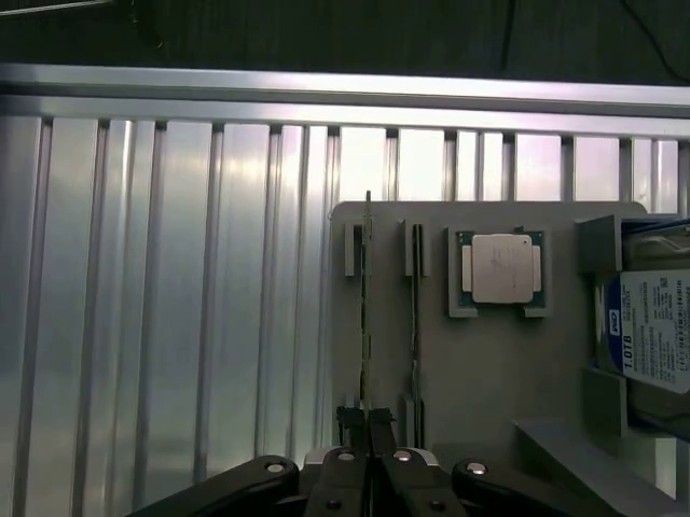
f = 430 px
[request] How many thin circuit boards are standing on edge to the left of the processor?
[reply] There are two thin circuit boards standing on edge.
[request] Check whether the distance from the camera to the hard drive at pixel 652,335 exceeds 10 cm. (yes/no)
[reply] Yes.
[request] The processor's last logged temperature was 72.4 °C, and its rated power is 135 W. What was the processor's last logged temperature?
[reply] 72.4 °C
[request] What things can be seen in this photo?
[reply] In view are a grey holder plate, thin upright circuit boards, a processor, a hard drive, a ribbed metal surface and a black gripper.
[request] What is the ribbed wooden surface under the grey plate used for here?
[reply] The ribbed surface is shiny metal, not wood, and the grey plate is resting on it.
